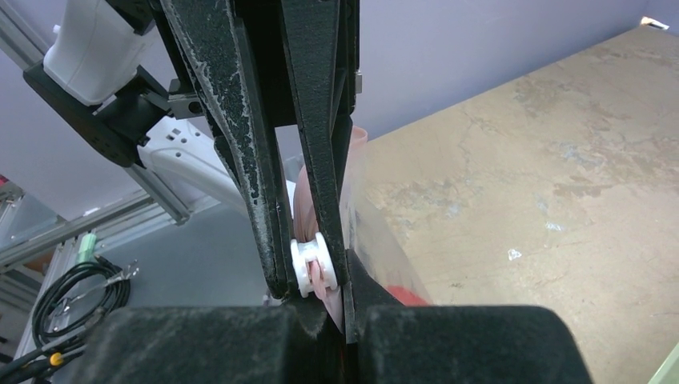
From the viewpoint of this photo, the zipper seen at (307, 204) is ten centimetres away.
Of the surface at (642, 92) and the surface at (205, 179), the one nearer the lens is the surface at (205, 179).
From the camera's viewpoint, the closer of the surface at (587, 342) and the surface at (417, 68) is the surface at (587, 342).
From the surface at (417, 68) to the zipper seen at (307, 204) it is sixty-three centimetres.
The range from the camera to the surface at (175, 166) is thirty-nine centimetres.
